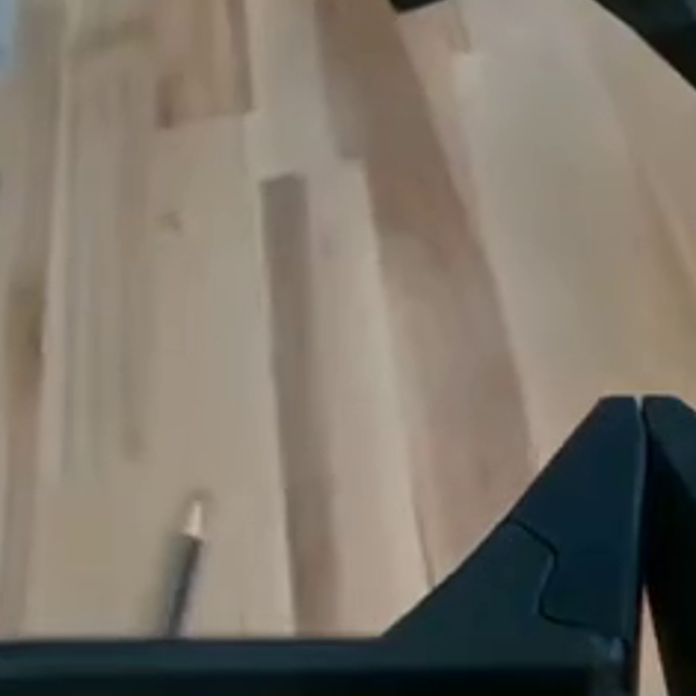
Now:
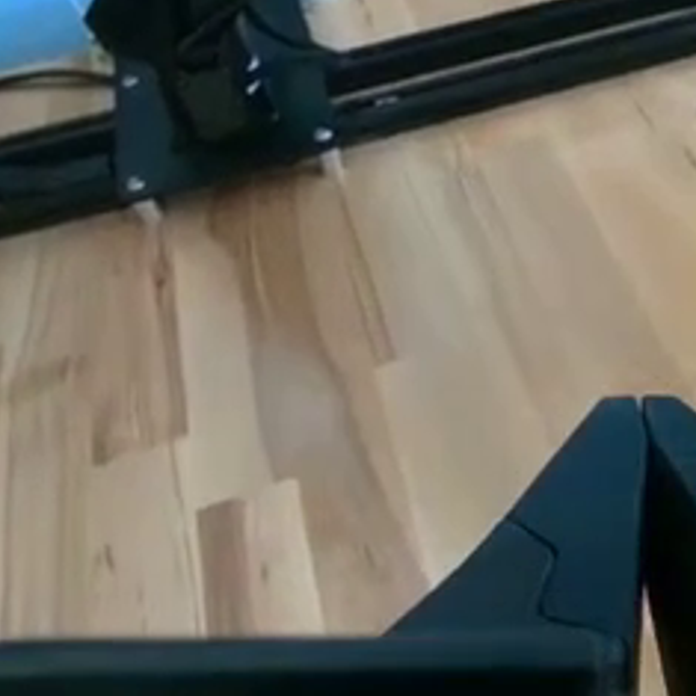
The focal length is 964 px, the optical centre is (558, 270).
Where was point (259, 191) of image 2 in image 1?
out of view
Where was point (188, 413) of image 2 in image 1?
[254, 86]
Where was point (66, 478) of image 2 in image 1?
[130, 139]
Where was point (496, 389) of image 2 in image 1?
[576, 91]
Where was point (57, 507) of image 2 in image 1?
[121, 167]
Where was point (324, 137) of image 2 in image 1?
out of view
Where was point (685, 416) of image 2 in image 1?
on the gripper
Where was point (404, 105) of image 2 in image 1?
out of view
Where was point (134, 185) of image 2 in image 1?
out of view
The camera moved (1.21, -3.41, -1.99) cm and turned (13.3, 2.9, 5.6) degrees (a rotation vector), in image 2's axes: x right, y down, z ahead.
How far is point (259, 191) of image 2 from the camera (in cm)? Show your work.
Same point in image 1: out of view, so can't triangulate
Depth: about 56.5 cm
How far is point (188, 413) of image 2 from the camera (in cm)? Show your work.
Same point in image 1: (254, 86)
Lens distortion: small
With the camera's turn undone = (254, 86) rotated by (-13.3, -2.9, -5.6) degrees = (198, 343)
Parallax in y = 343 - 413 = -70 px
Pixels from centre = 343 - 270 = 73 px
Depth = (focal length * move down - pixels from centre * move ahead) / parallax = (964 * (-3.41) - 73 * (-1.99)) / (-70) = (-3287.24 - (-145.27)) / (-70) = -3141.97 / (-70) = 44.9 cm
